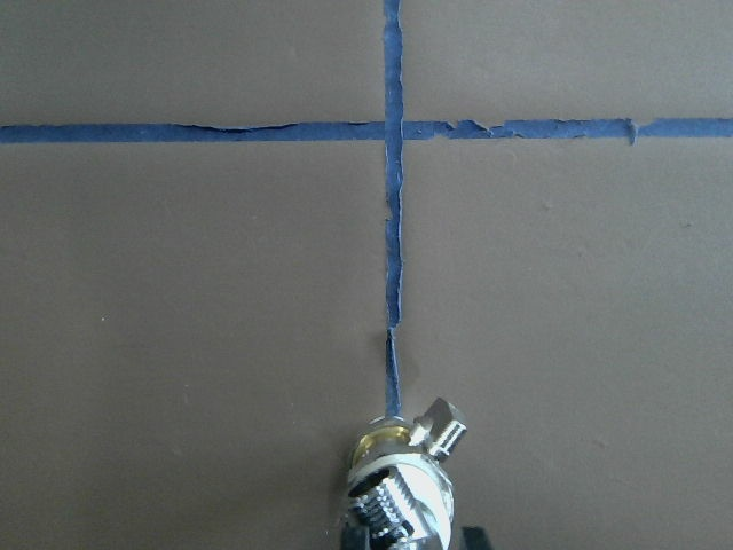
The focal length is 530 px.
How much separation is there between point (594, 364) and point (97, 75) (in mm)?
308

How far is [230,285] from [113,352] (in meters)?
0.072

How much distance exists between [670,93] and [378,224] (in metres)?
0.170

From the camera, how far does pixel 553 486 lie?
0.911ft

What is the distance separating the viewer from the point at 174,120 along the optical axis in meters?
0.285

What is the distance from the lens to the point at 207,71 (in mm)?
286

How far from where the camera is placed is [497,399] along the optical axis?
279 millimetres

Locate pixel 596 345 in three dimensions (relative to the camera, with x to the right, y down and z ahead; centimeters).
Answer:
(12.0, 3.8, 27.9)

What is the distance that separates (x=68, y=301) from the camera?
0.932 ft

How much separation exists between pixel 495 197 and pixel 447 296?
58 mm

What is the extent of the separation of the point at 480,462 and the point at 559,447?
42 millimetres

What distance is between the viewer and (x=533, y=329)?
28.0cm

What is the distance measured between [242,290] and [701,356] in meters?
0.245

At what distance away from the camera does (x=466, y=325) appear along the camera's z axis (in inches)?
11.03

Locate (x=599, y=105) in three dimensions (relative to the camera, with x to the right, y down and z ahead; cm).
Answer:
(12.3, -8.9, 28.2)

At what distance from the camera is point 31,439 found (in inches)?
11.13

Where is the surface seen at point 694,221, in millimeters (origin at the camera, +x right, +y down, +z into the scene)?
(173, -27, 280)

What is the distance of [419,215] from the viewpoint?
282 mm
